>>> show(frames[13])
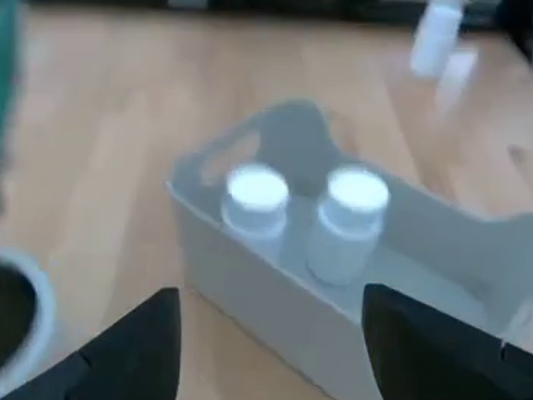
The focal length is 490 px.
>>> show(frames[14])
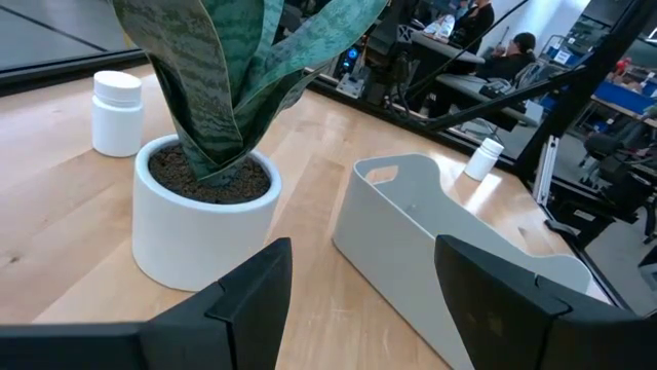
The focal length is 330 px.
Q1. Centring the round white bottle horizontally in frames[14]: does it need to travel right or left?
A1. right

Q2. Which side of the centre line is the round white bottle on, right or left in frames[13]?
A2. right

